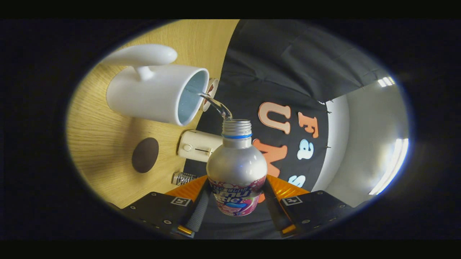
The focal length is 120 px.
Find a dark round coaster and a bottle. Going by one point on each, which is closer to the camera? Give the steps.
Dark round coaster: at (143, 159), depth: about 18.4 cm
Bottle: at (236, 164), depth: about 10.0 cm
Depths: 10.0 < 18.4
Closer to the camera: bottle
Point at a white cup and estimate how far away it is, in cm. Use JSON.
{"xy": [160, 105], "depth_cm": 8.0}
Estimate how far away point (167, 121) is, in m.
0.10
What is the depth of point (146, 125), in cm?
17.8
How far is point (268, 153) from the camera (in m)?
0.83
